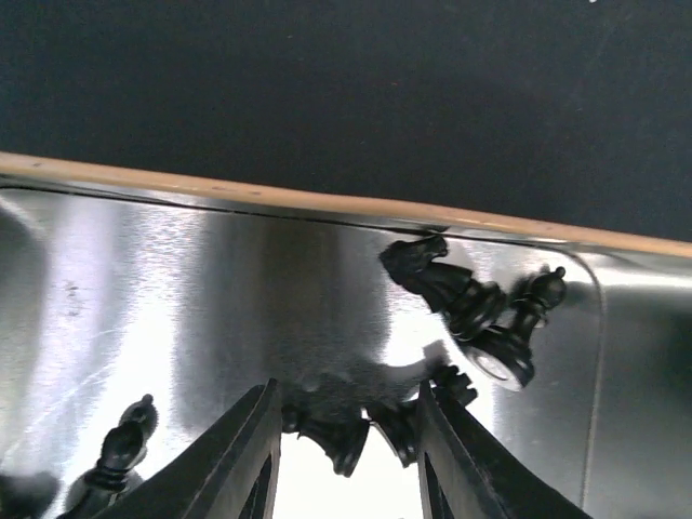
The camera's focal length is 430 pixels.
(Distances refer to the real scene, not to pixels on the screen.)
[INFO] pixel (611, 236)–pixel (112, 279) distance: 11cm
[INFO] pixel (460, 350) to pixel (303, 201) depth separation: 6cm
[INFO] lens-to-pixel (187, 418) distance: 11cm
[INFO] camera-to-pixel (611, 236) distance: 7cm
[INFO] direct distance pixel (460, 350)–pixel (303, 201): 8cm
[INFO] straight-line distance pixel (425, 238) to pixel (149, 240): 7cm
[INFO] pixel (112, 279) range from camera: 11cm
